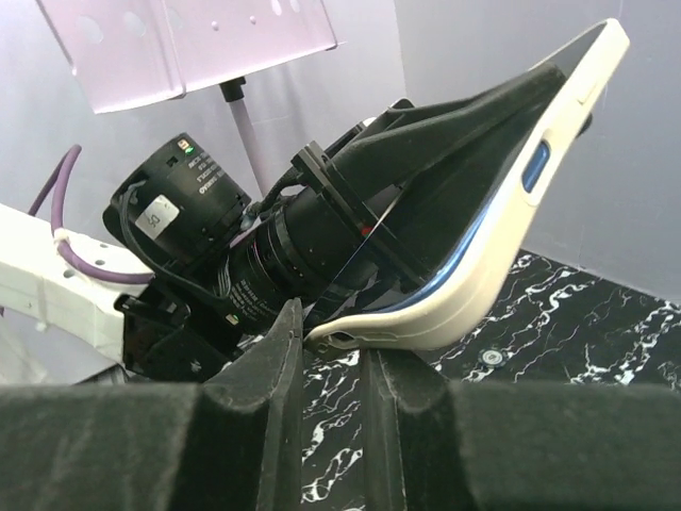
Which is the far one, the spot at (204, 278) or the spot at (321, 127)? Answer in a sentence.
Of the two, the spot at (204, 278) and the spot at (321, 127), the farther is the spot at (321, 127).
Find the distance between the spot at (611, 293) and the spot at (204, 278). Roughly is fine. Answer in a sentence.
The distance from the spot at (611, 293) to the spot at (204, 278) is 663mm.
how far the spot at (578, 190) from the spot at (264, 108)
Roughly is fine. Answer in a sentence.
The estimated distance from the spot at (264, 108) to the spot at (578, 190) is 551mm.
